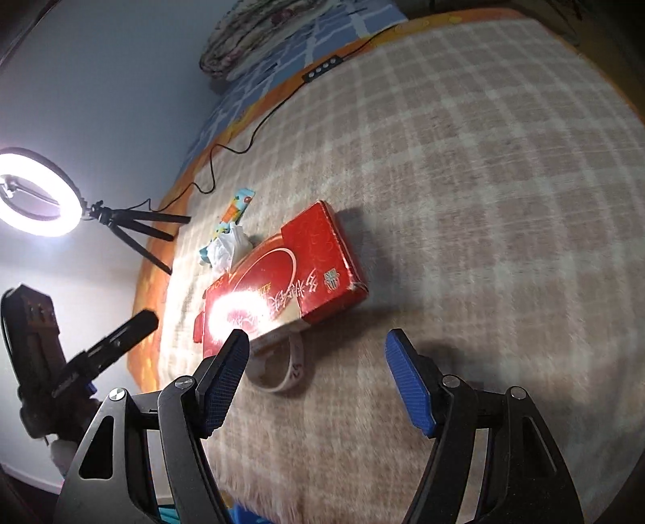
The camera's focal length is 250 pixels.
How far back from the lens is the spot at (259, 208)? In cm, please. 25.6 centimeters
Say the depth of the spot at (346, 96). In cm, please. 23.0 centimeters
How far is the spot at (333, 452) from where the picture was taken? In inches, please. 5.0 inches
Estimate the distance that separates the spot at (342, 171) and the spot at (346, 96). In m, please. 0.118 meters
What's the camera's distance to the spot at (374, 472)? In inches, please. 4.2 inches
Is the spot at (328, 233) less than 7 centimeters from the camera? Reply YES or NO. NO
